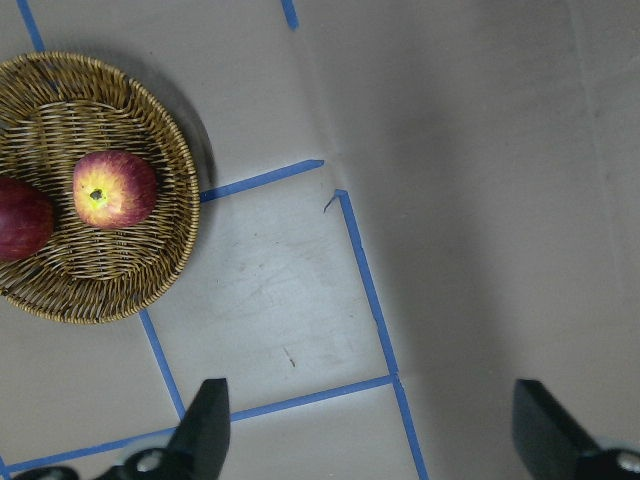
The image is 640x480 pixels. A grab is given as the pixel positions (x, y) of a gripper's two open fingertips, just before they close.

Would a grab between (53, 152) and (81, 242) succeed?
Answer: No

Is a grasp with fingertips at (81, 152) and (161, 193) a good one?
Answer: Yes

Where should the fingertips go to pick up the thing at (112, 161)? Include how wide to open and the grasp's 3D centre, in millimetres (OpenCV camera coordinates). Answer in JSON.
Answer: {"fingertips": [[107, 143], [123, 233]], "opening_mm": 81, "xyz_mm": [-187, -47, 419]}

